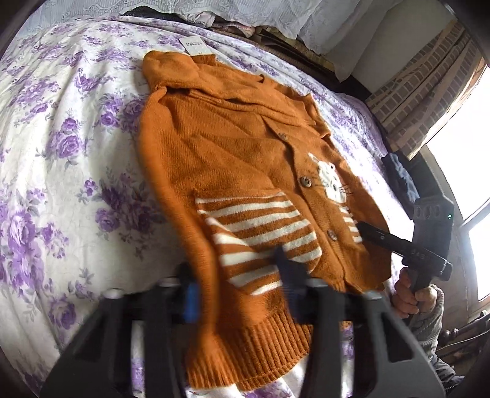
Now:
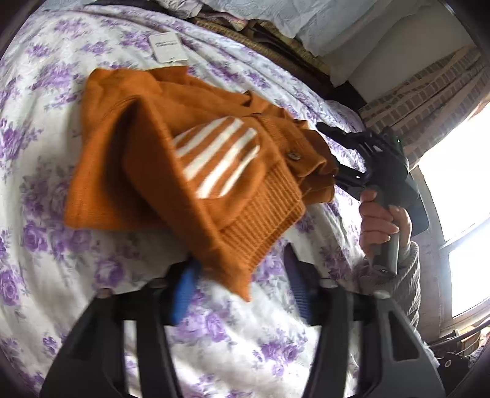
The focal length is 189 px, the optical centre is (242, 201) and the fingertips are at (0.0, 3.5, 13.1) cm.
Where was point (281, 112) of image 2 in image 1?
[289, 90]
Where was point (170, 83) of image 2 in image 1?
[203, 64]
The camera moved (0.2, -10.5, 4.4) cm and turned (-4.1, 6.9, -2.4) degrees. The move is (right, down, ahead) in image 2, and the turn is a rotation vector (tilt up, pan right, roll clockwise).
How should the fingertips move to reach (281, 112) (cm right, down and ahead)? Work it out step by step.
In image 1: (289, 90)
Lens distortion: too large to triangulate
Depth ≈ 28.1 cm
Right of the camera ≈ 6.5 cm
Down from the camera ≈ -14.7 cm
Offset = (right, down, depth) - fingertips = (6.5, -14.7, 28.1) - (0.0, 3.5, 13.1) = (6.5, -18.2, 15.0) cm
Between the fingers? no
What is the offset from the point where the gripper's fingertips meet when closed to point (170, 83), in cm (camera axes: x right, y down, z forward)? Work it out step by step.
In image 1: (203, 64)
Lens distortion: too large to triangulate
Depth ≈ 16.7 cm
Right of the camera ≈ -8.0 cm
Down from the camera ≈ -13.1 cm
Offset = (right, down, depth) - fingertips = (-8.0, -13.1, 16.7) - (0.0, 3.5, 13.1) = (-8.0, -16.6, 3.6) cm
Between the fingers? no
